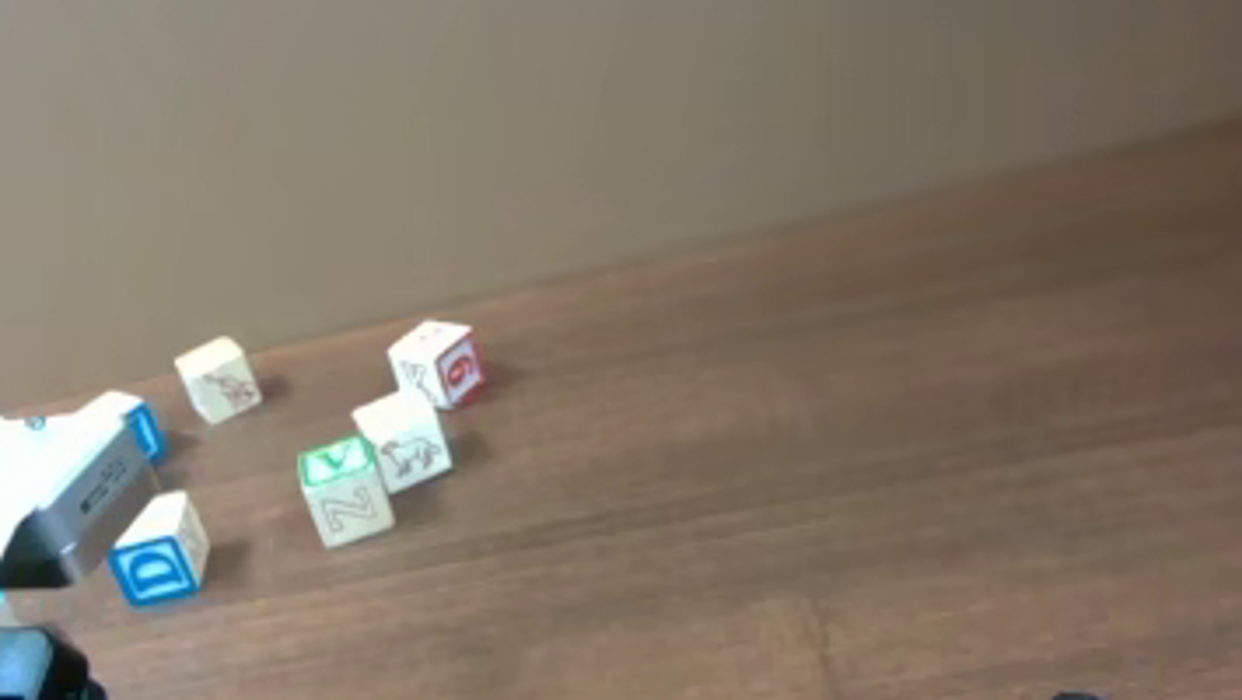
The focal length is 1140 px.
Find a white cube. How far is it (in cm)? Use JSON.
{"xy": [397, 421], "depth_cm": 47.7}
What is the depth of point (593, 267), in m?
0.635
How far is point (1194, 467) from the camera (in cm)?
36.9
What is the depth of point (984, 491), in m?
0.386
